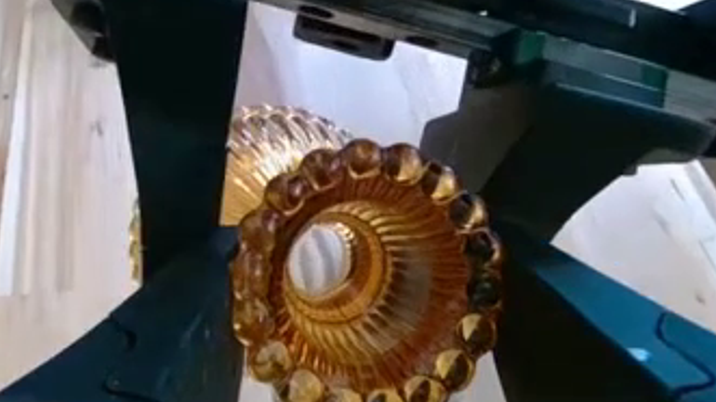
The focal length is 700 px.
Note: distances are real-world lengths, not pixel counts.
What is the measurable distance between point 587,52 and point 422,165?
0.114 feet

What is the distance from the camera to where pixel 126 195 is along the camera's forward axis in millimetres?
386

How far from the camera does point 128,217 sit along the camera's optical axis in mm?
378

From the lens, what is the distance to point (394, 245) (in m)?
0.111

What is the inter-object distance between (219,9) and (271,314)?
4.4 cm

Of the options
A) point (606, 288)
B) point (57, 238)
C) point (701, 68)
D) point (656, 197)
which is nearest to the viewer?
point (606, 288)

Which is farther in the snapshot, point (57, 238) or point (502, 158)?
point (57, 238)

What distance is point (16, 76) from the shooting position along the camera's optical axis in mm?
423

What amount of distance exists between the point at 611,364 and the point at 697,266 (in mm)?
372

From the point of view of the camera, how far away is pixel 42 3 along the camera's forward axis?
0.462 m

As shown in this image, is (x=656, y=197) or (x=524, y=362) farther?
(x=656, y=197)

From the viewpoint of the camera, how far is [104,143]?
40.4 centimetres

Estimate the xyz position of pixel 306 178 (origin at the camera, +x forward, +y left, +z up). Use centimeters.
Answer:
(9.8, 0.7, 0.3)

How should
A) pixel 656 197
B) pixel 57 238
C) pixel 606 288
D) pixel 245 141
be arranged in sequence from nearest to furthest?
pixel 606 288
pixel 245 141
pixel 57 238
pixel 656 197

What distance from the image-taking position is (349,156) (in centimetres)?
9.9

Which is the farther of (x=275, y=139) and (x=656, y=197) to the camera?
(x=656, y=197)

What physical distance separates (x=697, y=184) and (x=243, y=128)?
35.7cm

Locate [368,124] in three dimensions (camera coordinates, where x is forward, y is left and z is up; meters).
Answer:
(0.436, -0.006, 0.048)

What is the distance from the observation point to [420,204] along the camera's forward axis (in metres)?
0.102

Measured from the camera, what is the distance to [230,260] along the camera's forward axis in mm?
92

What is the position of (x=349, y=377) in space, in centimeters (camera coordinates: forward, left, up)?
(10.4, 0.2, -2.5)

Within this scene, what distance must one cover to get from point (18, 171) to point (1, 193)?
0.016 m
